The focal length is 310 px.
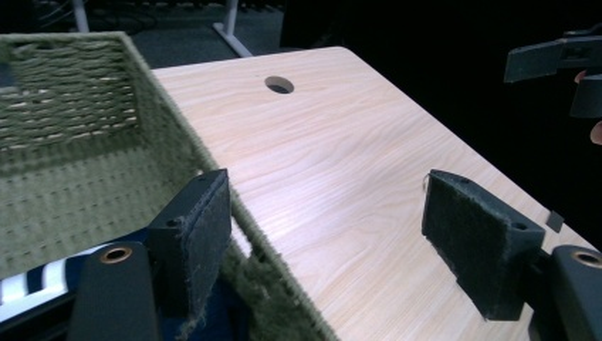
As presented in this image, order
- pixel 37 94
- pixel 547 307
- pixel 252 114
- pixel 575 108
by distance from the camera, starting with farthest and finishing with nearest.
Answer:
1. pixel 252 114
2. pixel 37 94
3. pixel 575 108
4. pixel 547 307

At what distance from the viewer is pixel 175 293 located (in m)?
0.069

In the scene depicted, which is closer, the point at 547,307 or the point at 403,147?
the point at 547,307

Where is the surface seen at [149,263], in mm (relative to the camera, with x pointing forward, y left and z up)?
(65, 32, -20)

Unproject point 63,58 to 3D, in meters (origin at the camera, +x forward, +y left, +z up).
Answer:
(0.265, 0.207, 0.097)

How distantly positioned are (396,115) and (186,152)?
42.0 centimetres

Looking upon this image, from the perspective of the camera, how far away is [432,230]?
3.90 inches

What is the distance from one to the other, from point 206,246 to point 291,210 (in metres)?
0.273

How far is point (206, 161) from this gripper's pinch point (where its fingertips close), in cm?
12.1

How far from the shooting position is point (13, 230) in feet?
0.826

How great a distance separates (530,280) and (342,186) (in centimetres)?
33.2

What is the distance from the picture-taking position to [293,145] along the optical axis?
42.4cm

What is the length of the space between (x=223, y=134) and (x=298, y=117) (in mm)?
124

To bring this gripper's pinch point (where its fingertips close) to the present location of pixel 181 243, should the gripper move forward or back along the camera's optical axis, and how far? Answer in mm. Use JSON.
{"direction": "back", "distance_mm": 48}

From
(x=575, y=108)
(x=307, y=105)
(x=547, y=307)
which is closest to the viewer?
(x=547, y=307)

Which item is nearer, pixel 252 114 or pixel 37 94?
pixel 37 94

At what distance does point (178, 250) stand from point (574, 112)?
0.757ft

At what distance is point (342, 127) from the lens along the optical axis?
1.594 ft

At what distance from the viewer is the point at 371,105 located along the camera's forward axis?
1.817ft

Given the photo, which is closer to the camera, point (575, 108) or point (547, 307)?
point (547, 307)

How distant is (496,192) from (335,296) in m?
0.349

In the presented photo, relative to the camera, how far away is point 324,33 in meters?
1.718

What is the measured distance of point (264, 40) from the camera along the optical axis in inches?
82.56

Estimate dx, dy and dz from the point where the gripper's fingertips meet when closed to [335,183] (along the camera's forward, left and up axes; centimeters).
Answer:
(28.4, -3.5, -1.0)

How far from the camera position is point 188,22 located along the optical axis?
197.2cm

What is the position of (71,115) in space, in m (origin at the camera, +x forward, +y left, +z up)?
(0.304, 0.228, 0.055)

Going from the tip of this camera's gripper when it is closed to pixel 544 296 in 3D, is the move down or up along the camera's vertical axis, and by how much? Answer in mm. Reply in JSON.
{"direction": "down", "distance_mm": 19}
